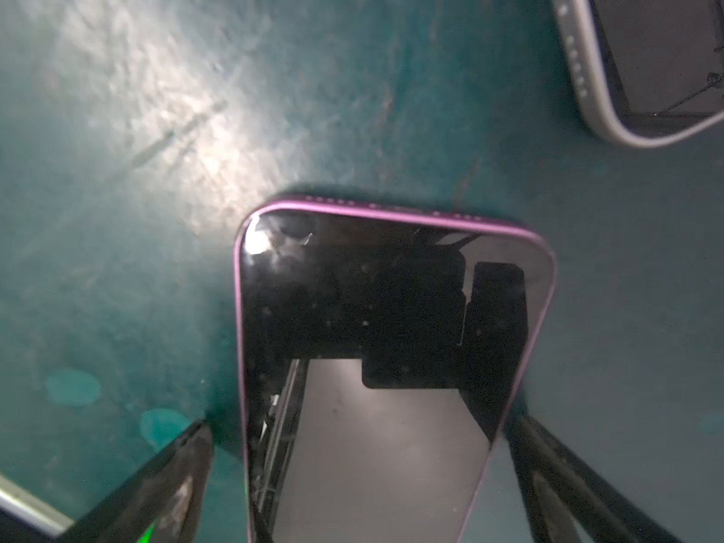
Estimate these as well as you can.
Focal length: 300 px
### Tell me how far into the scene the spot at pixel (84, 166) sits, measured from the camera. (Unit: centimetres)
about 6.8 centimeters

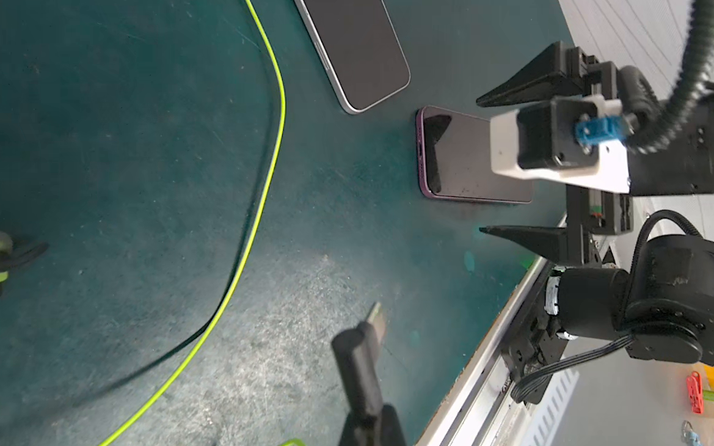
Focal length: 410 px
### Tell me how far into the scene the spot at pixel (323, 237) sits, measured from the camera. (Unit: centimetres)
about 26.9 centimeters

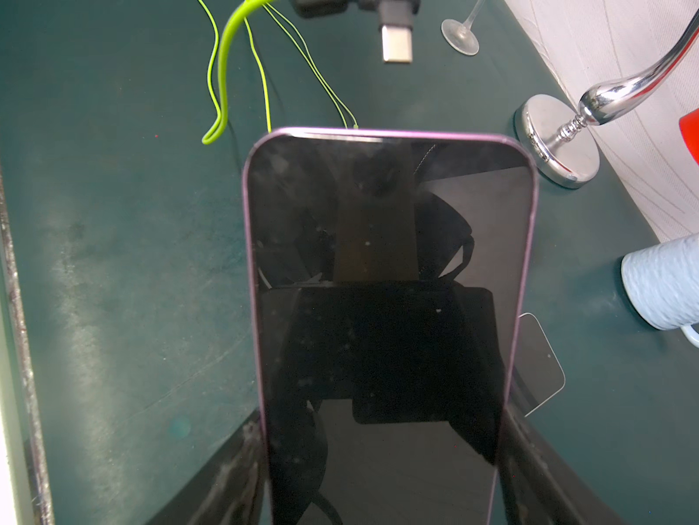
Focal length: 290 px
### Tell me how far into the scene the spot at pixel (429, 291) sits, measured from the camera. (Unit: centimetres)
about 8.0 centimeters

